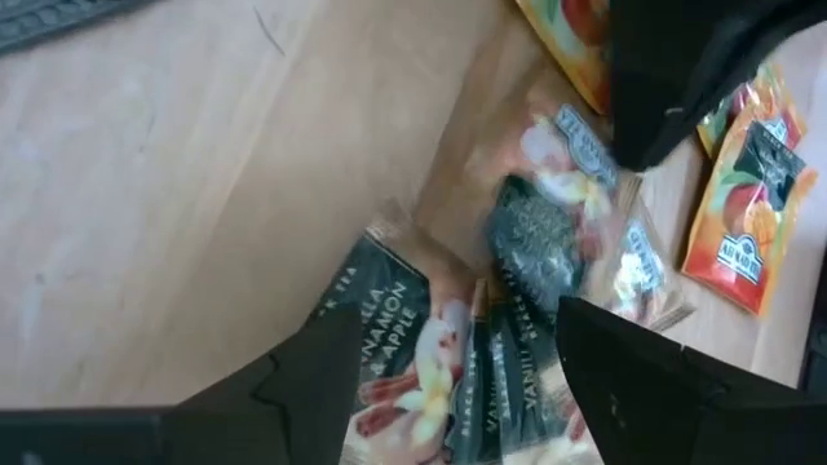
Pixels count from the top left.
the beige sachets seen at (517, 310) lateral offset ... Right: 0.8 in.
vertical aim offset for the beige sachets seen at (517, 310), gripper frame ... Down: 0.4 in.
axial distance tip to the beige sachets seen at (517, 310) ... 0.7 in.
